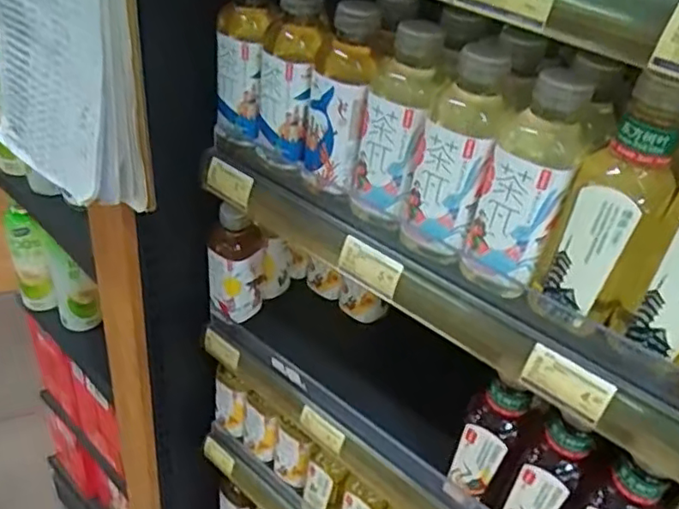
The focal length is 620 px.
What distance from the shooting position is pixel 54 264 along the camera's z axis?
119.7cm

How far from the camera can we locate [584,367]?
509mm

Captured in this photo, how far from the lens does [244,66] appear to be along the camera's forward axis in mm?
630

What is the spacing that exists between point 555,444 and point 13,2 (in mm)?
946

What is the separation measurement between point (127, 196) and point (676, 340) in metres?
0.53

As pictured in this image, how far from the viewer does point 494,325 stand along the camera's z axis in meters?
0.55

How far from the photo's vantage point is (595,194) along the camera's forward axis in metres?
0.45

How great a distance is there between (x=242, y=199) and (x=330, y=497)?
0.47 metres

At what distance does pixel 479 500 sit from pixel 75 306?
0.89 m

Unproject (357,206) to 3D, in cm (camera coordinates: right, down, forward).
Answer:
(1.8, -4.8, 62.5)

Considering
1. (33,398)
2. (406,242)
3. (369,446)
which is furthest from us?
(33,398)

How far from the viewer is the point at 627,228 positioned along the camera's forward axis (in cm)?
45.2

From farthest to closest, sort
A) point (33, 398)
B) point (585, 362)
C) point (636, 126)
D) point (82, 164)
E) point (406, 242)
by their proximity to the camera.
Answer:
point (33, 398) → point (82, 164) → point (406, 242) → point (585, 362) → point (636, 126)

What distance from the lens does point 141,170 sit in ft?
2.04

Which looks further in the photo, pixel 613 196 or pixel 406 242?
pixel 406 242

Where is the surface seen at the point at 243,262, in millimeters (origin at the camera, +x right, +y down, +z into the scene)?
(-127, 11, 813)

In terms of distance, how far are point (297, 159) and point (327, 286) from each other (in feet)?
1.01

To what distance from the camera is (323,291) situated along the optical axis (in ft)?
3.04

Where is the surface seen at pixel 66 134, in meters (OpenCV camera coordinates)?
(-0.297, -0.131, 0.662)

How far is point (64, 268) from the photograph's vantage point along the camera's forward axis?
1.17 metres

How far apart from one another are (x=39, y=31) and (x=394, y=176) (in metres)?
0.45

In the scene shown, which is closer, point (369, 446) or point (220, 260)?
point (369, 446)

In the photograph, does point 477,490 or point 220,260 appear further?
point 220,260
